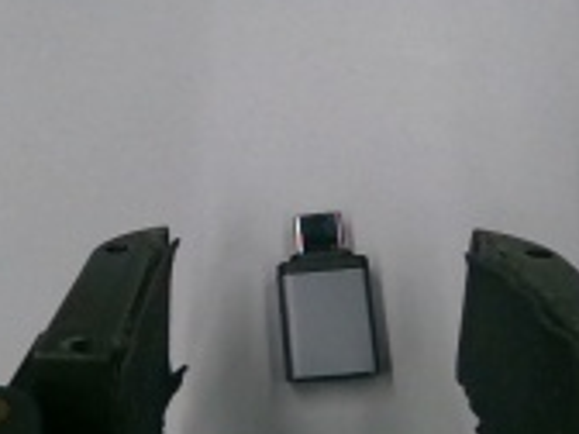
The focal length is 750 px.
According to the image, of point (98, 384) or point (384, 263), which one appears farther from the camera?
point (384, 263)

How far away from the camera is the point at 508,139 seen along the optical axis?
12.9 cm

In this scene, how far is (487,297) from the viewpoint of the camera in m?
0.086

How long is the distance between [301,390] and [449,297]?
28 mm

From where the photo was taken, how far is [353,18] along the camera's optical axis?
0.452 ft

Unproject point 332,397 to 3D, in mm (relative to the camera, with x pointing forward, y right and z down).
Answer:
(117, 7, 28)

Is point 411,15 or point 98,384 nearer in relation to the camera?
point 98,384

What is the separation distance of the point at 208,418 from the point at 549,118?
7.5 cm

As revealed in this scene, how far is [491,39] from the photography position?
135 mm

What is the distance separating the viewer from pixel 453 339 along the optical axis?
0.389ft

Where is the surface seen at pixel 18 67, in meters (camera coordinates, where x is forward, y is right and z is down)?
(0.138, -0.051, -0.028)

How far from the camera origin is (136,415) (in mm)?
74

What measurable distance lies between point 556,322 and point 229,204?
0.218 feet

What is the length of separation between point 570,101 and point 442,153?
24mm

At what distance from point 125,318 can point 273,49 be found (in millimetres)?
76

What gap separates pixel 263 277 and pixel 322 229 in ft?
0.041

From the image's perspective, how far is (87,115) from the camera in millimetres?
134

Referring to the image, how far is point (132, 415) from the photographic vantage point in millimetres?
72

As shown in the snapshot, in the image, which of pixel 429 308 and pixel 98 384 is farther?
pixel 429 308

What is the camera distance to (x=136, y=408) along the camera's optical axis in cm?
7.4

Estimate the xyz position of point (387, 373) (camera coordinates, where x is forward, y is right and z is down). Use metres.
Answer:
(0.117, 0.015, 0.024)
